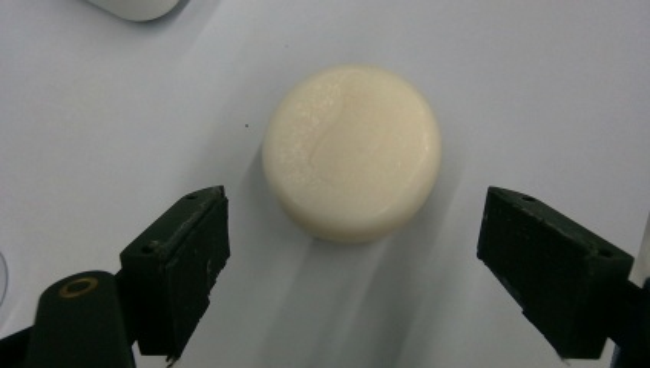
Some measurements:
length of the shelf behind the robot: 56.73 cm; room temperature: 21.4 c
Is the surface at x=620, y=307 or is the surface at x=330, y=276 the farther one from the camera?
=> surface at x=330, y=276
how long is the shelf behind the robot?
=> 56.73 cm
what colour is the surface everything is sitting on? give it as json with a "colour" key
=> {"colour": "white"}
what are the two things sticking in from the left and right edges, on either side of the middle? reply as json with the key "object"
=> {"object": "gripper fingers"}
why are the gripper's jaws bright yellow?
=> they aren't bright yellow, the gripper's jaws are black.
How far from the camera would you say the surface at x=508, y=160 is? I need it in centimetres.
=> 15
How far does the camera sit from the soap at x=350, y=151? I need it in centimetres.
=> 11
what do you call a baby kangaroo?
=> a joey
i need the depth for the surface at x=261, y=224
I need it in centimetres.
=> 15
